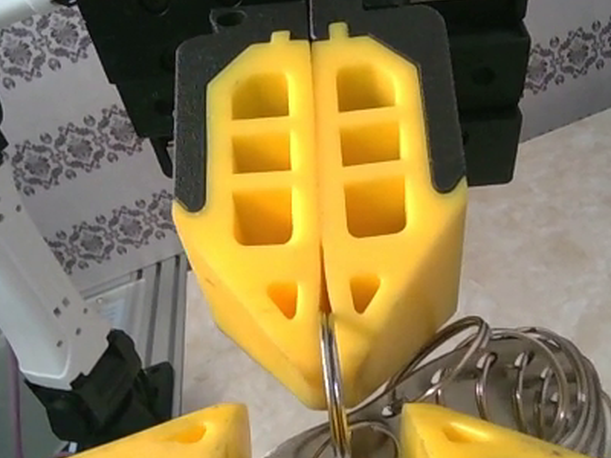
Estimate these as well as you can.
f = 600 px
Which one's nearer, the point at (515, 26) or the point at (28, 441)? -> the point at (515, 26)
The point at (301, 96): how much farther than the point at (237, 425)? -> approximately 2.4 centimetres
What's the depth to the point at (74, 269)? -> approximately 86.2 centimetres
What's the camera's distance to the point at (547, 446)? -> approximately 7.5 centimetres
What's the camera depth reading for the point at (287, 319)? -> approximately 9.6 centimetres
